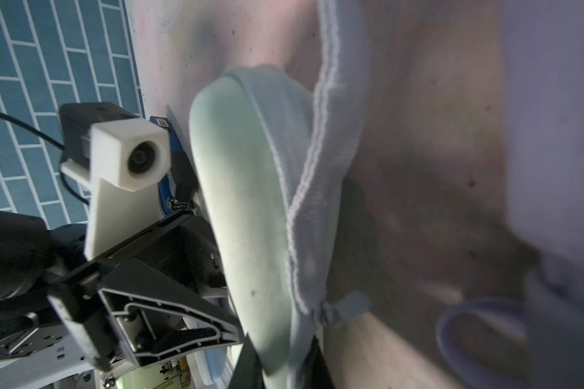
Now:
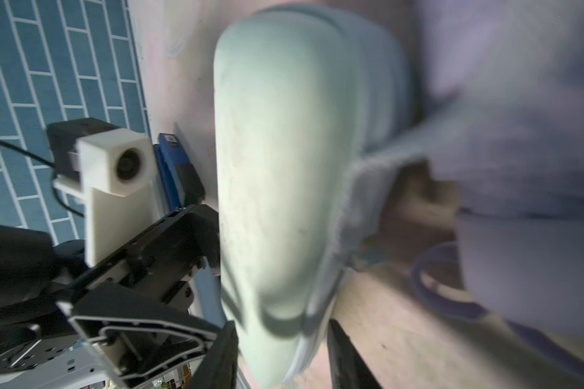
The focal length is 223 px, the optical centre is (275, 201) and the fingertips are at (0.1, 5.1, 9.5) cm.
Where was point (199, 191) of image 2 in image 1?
[192, 184]
